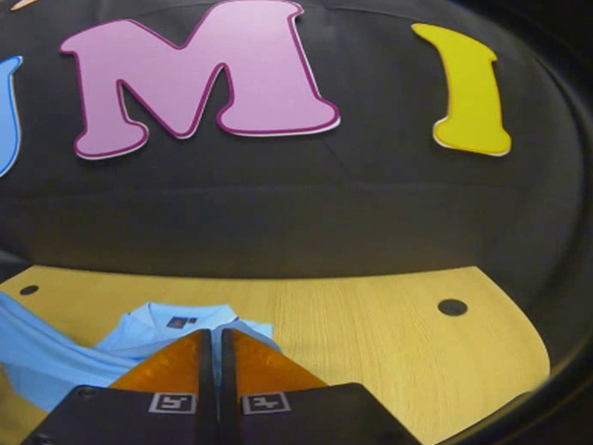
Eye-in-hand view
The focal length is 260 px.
- Is the gap between the camera and the point at <229, 108> smaller than 16 centimeters?
- no
- Can you tell how far the point at <389, 253> is from the camera? Tell me briefly.
- Looks like 46.7 centimeters.
- Work out whether the point at <373, 78> or the point at <177, 252> is the more distant one. Answer in a sentence.
- The point at <177, 252> is farther.
- Is the camera closer to the point at <278, 148> than to the point at <30, 268>?
- yes
